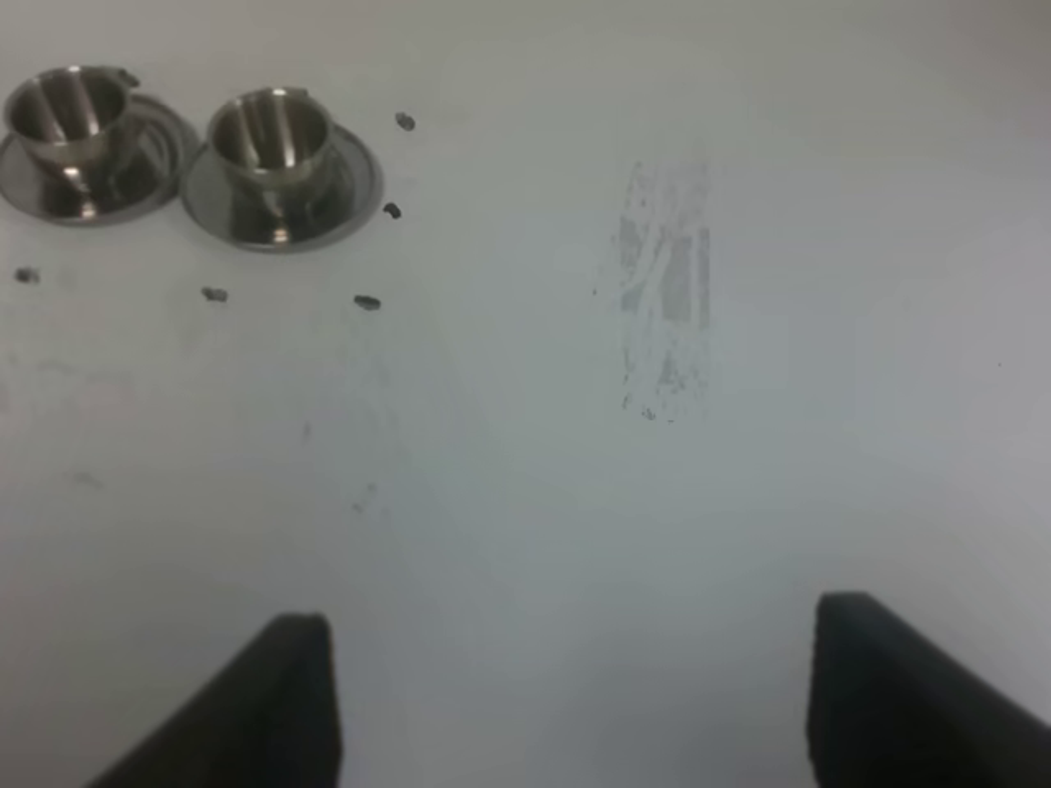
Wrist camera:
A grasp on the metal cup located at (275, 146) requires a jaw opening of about 5.5 centimetres.
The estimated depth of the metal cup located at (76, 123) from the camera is 50.0 centimetres.
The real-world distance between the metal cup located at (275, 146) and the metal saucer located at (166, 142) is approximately 6.4 centimetres.
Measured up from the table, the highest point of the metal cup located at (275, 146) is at 3.8 centimetres.
